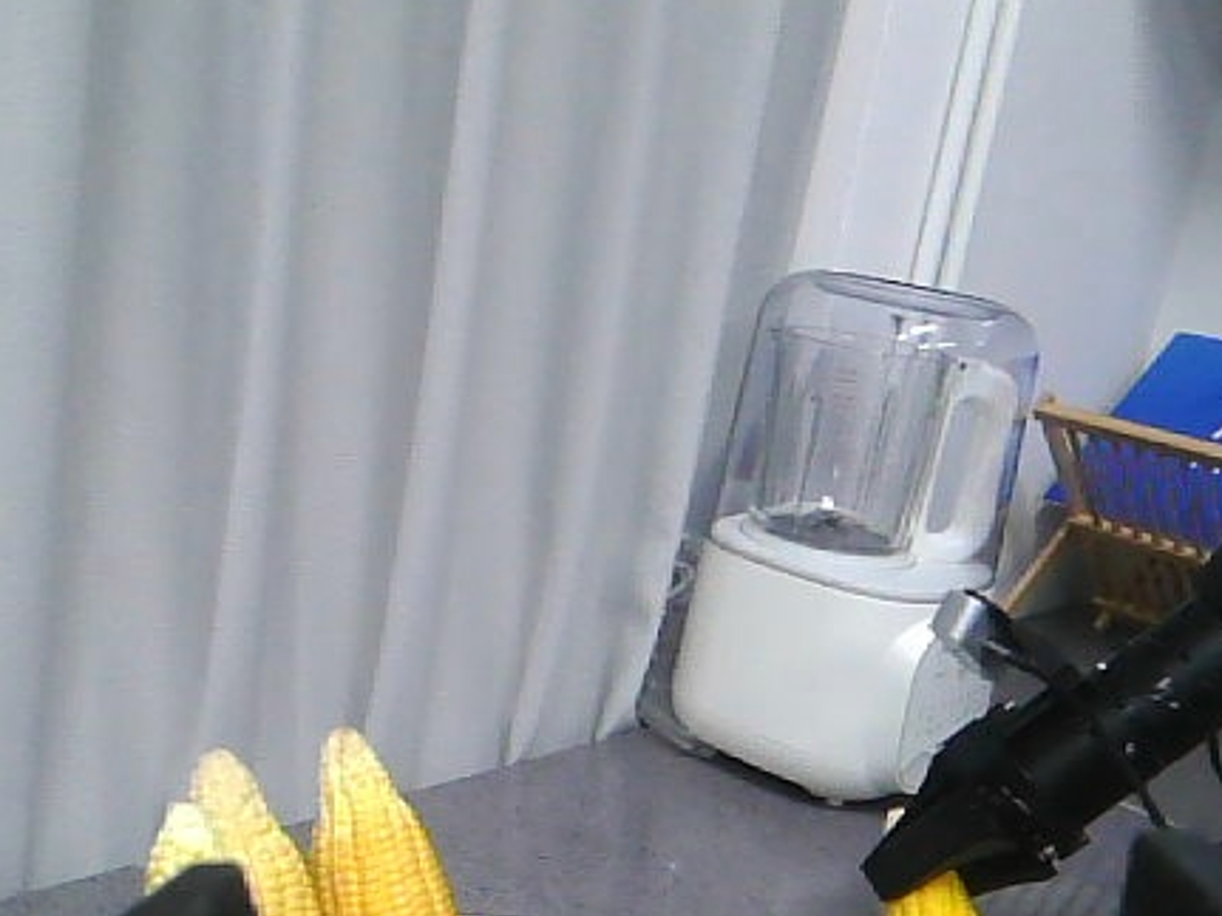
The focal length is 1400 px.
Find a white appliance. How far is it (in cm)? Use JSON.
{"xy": [886, 389], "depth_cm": 99.1}
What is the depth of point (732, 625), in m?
1.007
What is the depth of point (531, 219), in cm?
83.0
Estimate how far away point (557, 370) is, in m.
0.896
